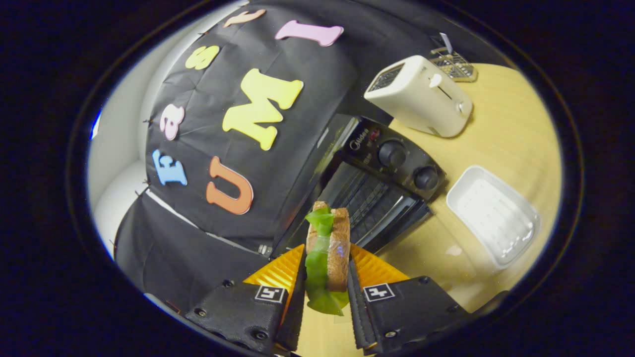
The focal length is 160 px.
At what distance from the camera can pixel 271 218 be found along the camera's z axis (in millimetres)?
812

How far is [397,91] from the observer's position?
0.204 m

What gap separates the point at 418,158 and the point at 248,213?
2.810 feet

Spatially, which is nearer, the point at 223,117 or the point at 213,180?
the point at 223,117

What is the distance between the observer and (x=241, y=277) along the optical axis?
0.650 metres

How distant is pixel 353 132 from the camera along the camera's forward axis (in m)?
0.165

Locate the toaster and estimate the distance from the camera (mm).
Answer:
(419,96), 180 mm

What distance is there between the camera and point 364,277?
0.082m

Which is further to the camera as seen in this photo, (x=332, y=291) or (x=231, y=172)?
(x=231, y=172)

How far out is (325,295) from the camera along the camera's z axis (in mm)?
90

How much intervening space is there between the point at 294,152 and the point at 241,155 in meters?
0.256

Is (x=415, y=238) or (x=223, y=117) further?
(x=223, y=117)

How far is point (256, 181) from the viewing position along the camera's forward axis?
2.343 feet

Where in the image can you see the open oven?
(377, 198)

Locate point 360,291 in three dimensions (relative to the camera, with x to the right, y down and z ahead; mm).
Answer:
(23, 71, 67)

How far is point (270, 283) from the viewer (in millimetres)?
76

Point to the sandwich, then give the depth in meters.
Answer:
(328,252), 0.110 meters

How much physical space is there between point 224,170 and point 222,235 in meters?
0.582

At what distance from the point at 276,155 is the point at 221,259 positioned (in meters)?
0.728

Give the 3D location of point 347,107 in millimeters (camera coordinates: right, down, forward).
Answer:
(102, -319, 531)
